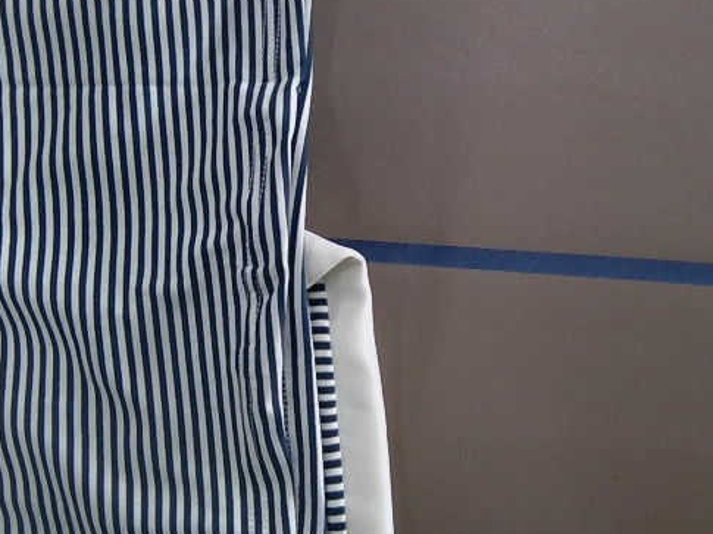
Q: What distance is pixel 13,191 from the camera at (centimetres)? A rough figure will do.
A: 30
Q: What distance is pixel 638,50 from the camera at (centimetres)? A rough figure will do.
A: 31
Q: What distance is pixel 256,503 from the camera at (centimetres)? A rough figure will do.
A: 29
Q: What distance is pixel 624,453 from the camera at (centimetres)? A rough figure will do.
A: 30
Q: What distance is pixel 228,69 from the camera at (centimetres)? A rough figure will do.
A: 31
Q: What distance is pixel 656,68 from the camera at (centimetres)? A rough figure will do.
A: 31
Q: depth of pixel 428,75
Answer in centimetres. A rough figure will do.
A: 31
